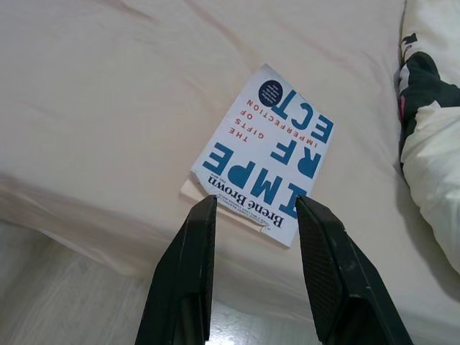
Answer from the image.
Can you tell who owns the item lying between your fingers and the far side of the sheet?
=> No, I can't tell who owns it from the photo.
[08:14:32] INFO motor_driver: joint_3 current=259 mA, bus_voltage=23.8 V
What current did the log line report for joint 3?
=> 259 mA
For the book at pixel (x=265, y=154), is its width over 200 millimetres?
=> Nope
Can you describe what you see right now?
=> A white paperback by Brené Brown with large blue letters lies on a pale cloth-covered surface, with my two black gripper fingers in front and some bunched white, black and green fabric on the right.
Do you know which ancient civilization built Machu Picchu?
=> Machu Picchu was built by the Inca in the 15th century.
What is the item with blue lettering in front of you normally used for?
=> It's a book, so it's normally used for reading.
